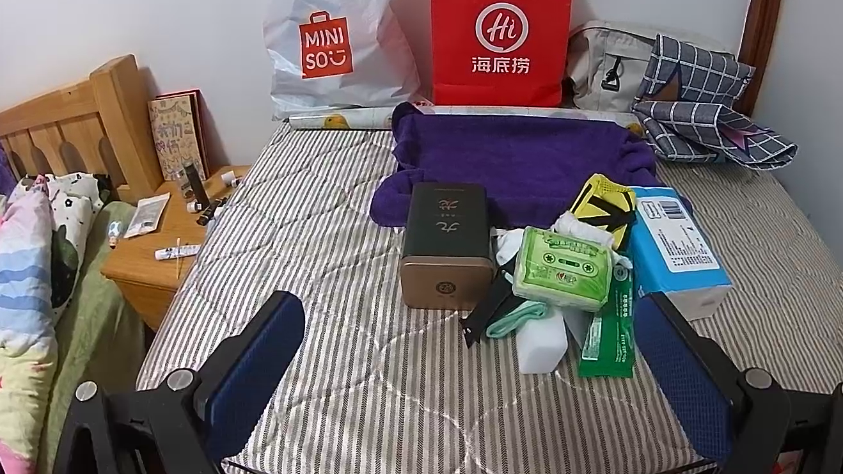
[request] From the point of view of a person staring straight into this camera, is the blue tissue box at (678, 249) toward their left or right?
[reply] left
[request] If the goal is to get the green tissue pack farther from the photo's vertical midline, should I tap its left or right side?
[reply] left
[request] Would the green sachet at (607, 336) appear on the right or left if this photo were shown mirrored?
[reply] left
